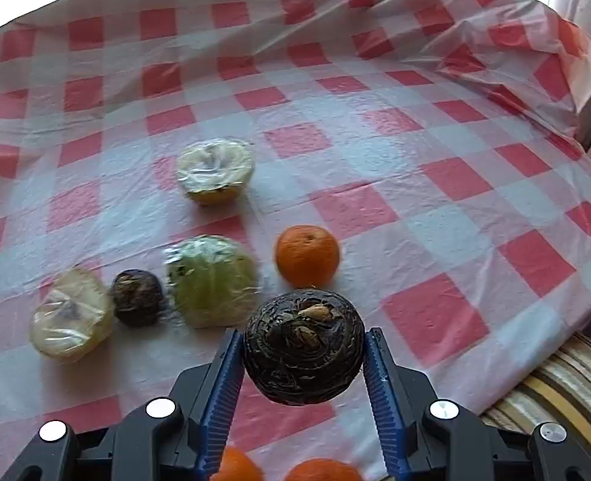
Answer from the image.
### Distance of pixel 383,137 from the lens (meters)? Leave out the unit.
0.364

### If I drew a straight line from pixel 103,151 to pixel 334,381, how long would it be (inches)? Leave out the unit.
14.5

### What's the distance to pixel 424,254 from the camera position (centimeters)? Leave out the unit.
25.5

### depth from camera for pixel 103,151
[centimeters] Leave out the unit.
36.1

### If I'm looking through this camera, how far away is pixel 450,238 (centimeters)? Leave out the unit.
26.6

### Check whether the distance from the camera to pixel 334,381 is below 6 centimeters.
no

